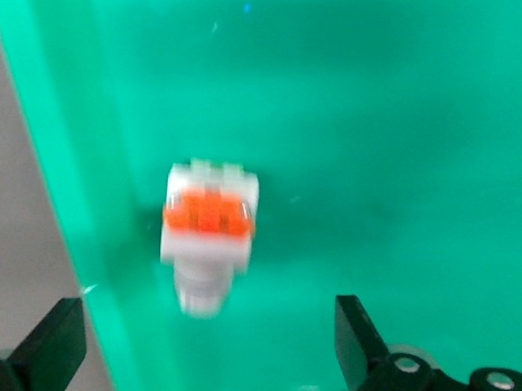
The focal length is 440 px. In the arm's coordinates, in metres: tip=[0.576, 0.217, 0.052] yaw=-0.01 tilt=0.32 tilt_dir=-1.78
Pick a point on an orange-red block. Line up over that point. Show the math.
Orange-red block: pixel (207, 225)
Where the gripper would land: (218, 280)
Offset right in the image ~ -0.003 m
Offset up in the image ~ 0.029 m
Image right, in the arm's axes = (cos(yaw), sin(yaw)) = (cos(-0.01), sin(-0.01)) = (1.000, -0.010)
Image up, in the arm's axes = (-sin(yaw), cos(yaw)) = (0.010, 1.000)
Move = offset right * image right + offset up * image up = -0.003 * (1.000, -0.010) + 0.029 * (0.010, 1.000) = (-0.003, 0.029) m
Target = tip + move = (0.576, 0.217) + (-0.003, 0.029) = (0.573, 0.246) m
Distance to move = sqrt((-0.003)**2 + 0.029**2) = 0.029 m
Already lined up (within 0.02 m)? 0.029 >= 0.02, so no
